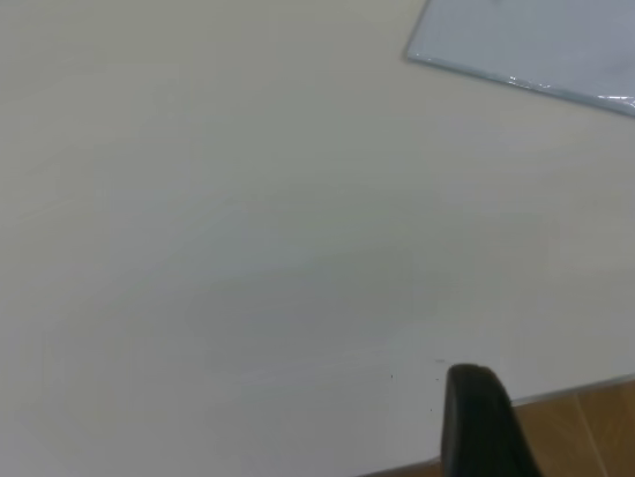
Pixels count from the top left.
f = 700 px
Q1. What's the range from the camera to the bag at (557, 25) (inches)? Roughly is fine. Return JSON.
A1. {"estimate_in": 22}

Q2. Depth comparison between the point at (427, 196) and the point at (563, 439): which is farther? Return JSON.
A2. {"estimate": "point at (563, 439)"}

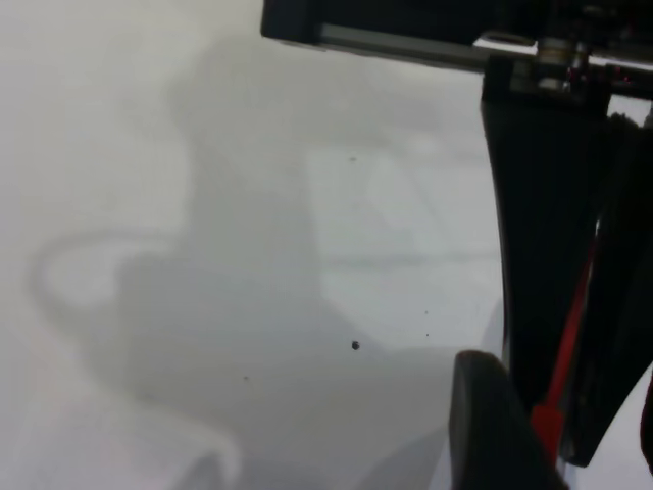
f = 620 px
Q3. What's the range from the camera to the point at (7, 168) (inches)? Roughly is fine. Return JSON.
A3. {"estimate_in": 11}

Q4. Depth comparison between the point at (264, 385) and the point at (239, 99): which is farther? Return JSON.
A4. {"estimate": "point at (239, 99)"}

